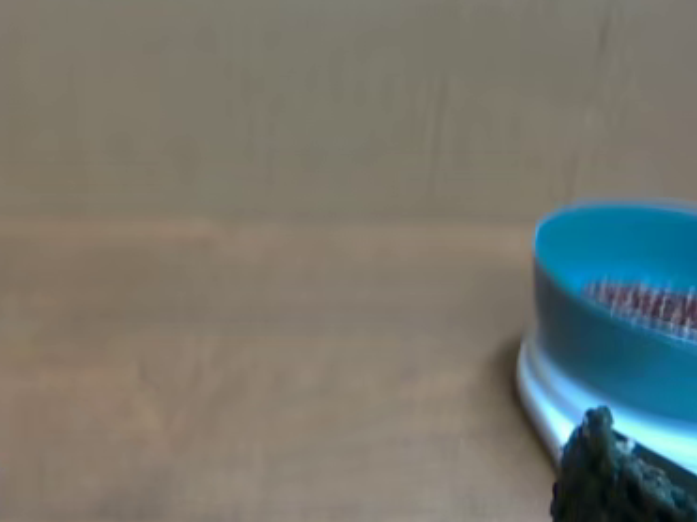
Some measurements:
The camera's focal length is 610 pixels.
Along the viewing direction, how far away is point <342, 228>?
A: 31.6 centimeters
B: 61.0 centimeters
B
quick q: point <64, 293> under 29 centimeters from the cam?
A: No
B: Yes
A
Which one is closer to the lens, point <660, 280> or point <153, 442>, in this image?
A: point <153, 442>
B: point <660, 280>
A
